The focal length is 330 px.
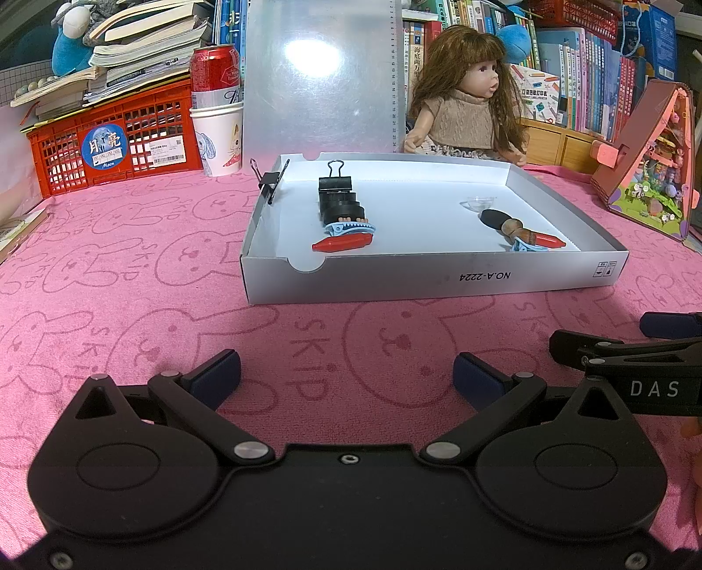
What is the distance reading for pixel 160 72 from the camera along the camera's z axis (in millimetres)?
333

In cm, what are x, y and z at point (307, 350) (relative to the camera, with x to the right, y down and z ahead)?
(-2.1, 3.9, 16.5)

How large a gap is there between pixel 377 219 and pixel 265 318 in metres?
0.147

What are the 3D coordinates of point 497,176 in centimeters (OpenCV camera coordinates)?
(19.4, -13.0, 38.2)

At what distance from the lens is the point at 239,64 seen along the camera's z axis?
1.191ft

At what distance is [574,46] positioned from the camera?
391 millimetres

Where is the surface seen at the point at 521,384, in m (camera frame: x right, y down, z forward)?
(0.050, 0.031, 0.081)

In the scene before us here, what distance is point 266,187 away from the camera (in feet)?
0.880

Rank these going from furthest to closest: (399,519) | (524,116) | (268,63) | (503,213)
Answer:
(524,116)
(268,63)
(503,213)
(399,519)

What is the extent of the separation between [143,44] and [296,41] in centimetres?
23.0

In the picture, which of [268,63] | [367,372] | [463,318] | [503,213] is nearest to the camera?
[367,372]

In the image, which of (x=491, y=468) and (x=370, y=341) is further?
(x=370, y=341)

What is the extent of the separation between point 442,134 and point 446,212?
18.4cm

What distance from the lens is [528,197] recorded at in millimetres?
343

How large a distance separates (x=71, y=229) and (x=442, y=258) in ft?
1.310

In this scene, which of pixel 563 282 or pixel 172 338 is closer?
pixel 172 338

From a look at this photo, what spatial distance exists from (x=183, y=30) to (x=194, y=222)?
0.307 m

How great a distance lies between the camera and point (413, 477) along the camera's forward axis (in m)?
0.052

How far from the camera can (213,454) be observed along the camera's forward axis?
5.5cm

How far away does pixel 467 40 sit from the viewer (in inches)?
12.67

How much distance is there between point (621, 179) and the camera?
0.339m

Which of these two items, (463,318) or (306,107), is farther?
(306,107)

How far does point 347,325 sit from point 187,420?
12.2 cm
